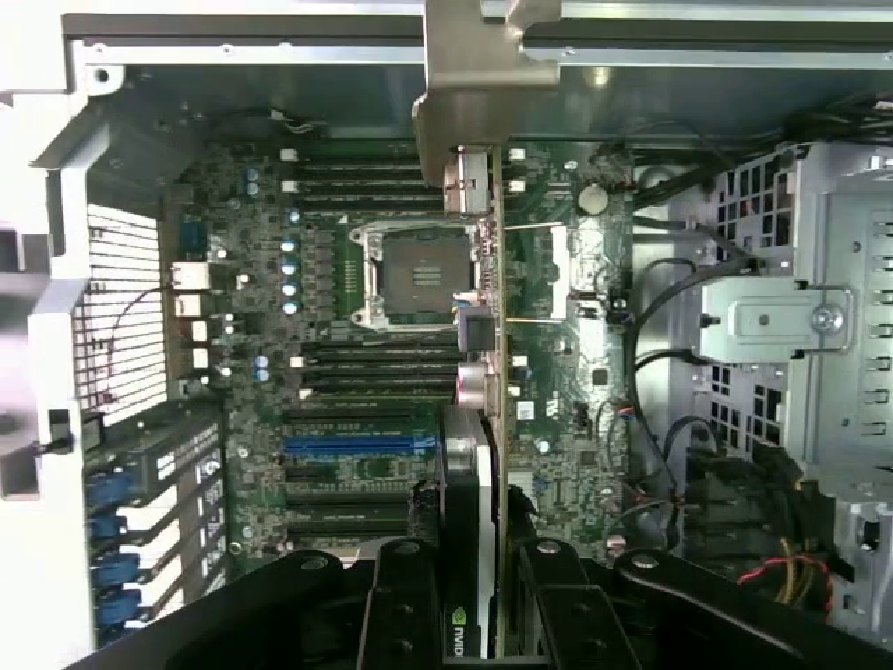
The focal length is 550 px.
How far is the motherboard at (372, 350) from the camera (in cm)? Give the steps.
Actual size ≈ 29.0 cm
Endpoints: (193, 356), (620, 343)
Size in the image = sqrt((620 - 193)^2 + (356 - 343)^2) = 427 px
Distance from the camera = focal length * actual size / size in the image = 550 * 29.0 / 427 = 37.4 cm
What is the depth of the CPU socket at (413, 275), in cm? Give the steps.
Actual size ≈ 7.4 cm
Endpoints: (413, 221), (415, 331)
Size in the image = sqrt((415 - 413)^2 + (331 - 221)^2) = 110 px
Distance from the camera = focal length * actual size / size in the image = 550 * 7.4 / 110 = 37.0 cm
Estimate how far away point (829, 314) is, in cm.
30.4
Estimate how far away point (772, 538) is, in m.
0.319
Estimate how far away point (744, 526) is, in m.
0.322
